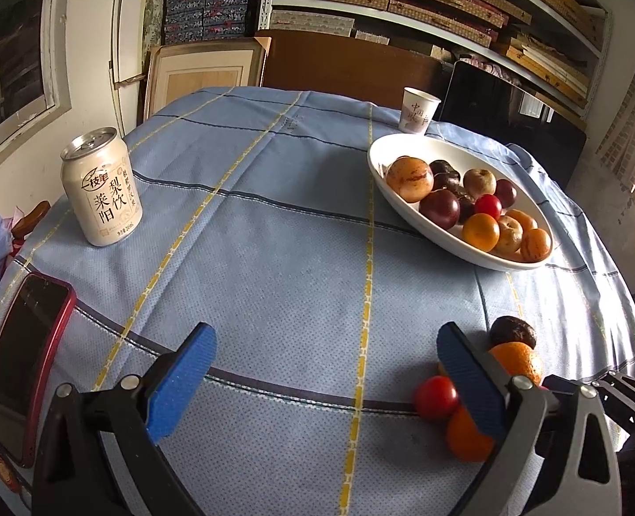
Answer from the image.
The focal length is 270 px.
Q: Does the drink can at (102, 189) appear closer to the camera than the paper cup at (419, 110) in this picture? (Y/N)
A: Y
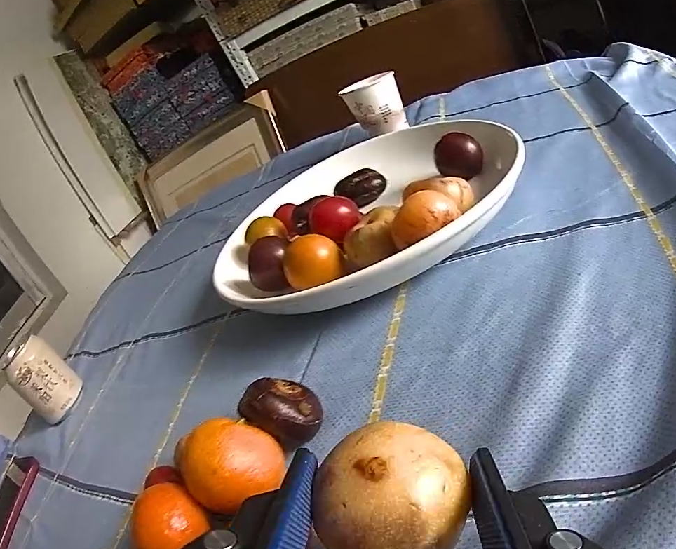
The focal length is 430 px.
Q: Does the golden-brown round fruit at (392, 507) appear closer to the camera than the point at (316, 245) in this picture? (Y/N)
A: Y
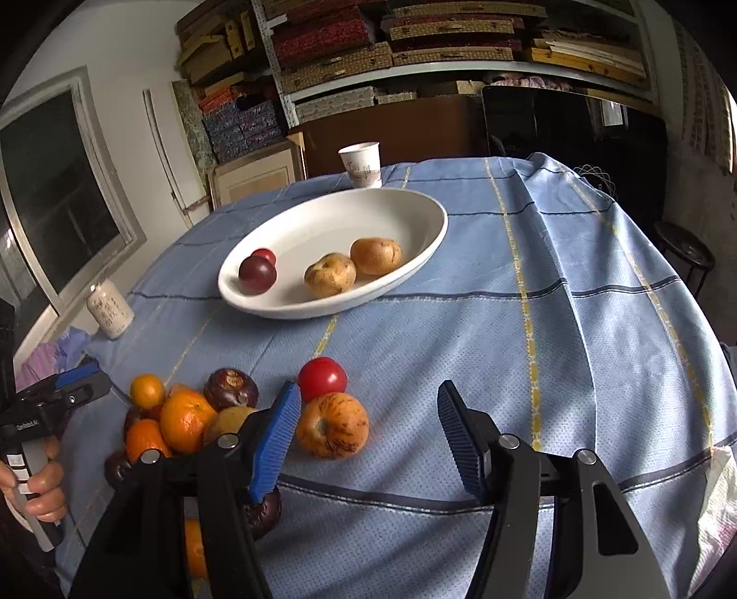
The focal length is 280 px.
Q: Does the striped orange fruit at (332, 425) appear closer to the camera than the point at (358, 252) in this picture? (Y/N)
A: Y
